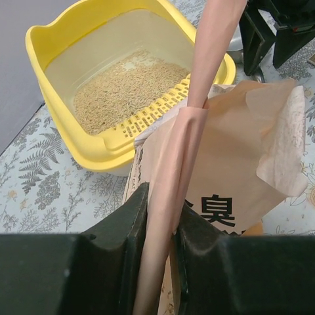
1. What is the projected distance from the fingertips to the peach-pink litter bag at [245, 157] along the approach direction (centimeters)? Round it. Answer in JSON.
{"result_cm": 2}
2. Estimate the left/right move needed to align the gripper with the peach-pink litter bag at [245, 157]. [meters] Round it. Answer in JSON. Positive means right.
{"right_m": 0.05}
